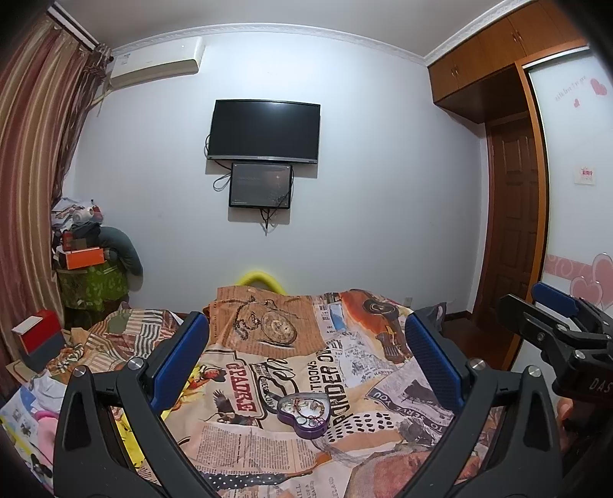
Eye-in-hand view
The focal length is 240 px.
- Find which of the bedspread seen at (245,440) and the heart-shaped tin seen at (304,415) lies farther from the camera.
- Measured from the camera, the farther of the bedspread seen at (245,440) and the heart-shaped tin seen at (304,415) is the heart-shaped tin.
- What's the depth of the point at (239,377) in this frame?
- The scene depth at the point at (239,377) is 0.43 m.
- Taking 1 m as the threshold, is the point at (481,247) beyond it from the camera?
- Yes
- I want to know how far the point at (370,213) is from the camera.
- Measured from the camera, the point at (370,213) is 1.68 m away.
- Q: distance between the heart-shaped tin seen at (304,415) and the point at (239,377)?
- distance from the heart-shaped tin seen at (304,415) to the point at (239,377) is roughly 0.17 m
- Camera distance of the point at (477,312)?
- The range from the camera to the point at (477,312) is 1.86 m.
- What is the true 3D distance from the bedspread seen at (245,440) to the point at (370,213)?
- The segment joining the bedspread seen at (245,440) and the point at (370,213) has a length of 1.61 m.
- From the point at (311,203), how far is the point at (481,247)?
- The real-world distance between the point at (311,203) and the point at (481,247) is approximately 1.75 m.
